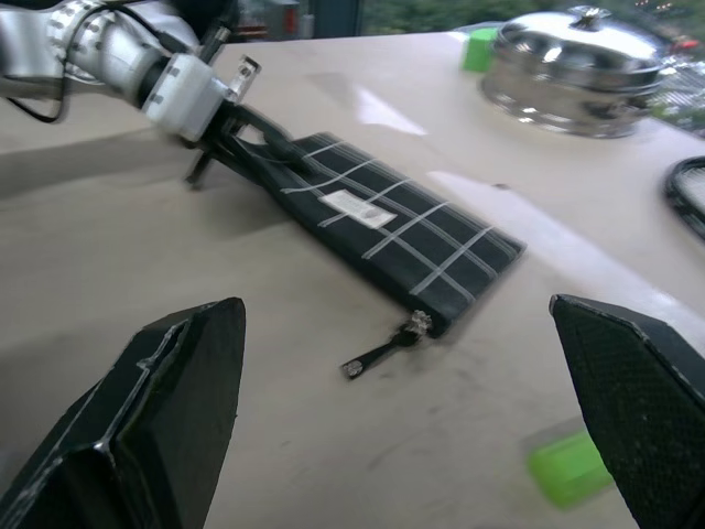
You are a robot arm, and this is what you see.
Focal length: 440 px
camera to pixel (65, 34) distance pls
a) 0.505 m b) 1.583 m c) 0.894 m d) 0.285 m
d) 0.285 m
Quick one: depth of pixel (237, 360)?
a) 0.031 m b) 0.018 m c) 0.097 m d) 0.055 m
c) 0.097 m
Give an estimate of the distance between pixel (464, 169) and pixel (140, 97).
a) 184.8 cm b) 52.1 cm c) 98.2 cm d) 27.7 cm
d) 27.7 cm
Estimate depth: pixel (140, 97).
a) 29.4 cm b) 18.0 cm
a) 29.4 cm
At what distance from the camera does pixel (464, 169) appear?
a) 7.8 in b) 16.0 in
b) 16.0 in
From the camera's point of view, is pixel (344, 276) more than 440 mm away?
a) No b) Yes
a) No
